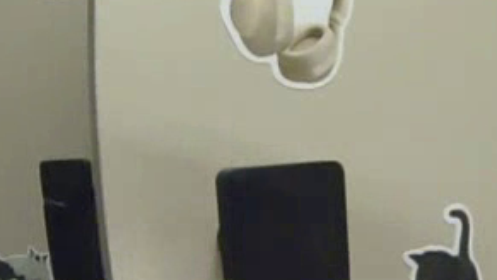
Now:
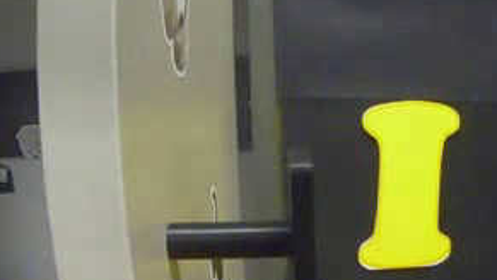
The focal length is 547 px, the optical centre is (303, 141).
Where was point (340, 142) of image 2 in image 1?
out of view
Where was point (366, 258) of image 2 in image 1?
out of view
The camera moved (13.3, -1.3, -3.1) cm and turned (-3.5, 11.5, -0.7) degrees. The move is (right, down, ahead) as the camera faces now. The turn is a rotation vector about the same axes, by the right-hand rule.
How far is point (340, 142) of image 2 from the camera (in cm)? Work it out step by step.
Match in image 1: out of view, so can't triangulate
Depth by eye: about 91.9 cm
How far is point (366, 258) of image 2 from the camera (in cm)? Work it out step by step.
Match in image 1: out of view, so can't triangulate
Depth by eye: about 94.7 cm
